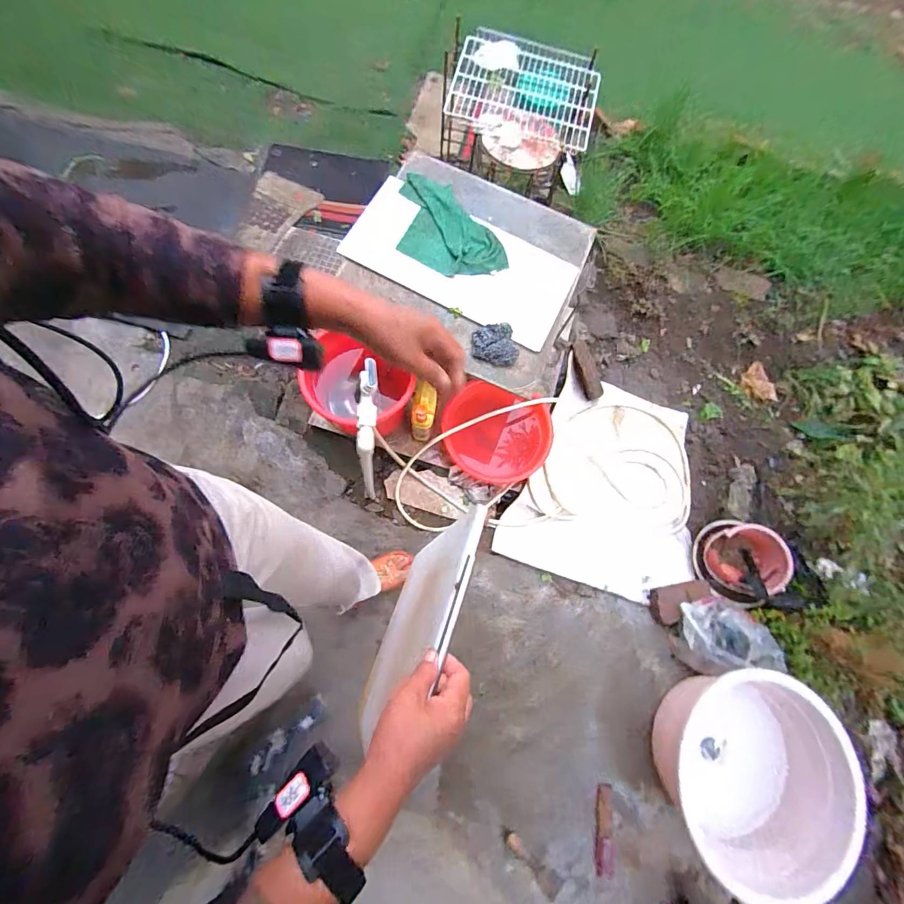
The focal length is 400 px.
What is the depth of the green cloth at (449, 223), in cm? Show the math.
Edges: (399, 193), (504, 248)
Physical span ≈ 32.9 cm
Apparent span = √((504 − 399)² + (248 − 193)²) = 119 px
Depth = focal length × physical span / apparent span = 400 × 32.9 / 119 = 110.6 cm
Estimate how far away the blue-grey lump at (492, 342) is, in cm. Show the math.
Edges: (470, 350), (519, 350)
Physical span ≈ 12.5 cm
Apparent span = 519 − 470 = 49 px
Depth = focal length × physical span / apparent span = 400 × 12.5 / 49 = 102.0 cm
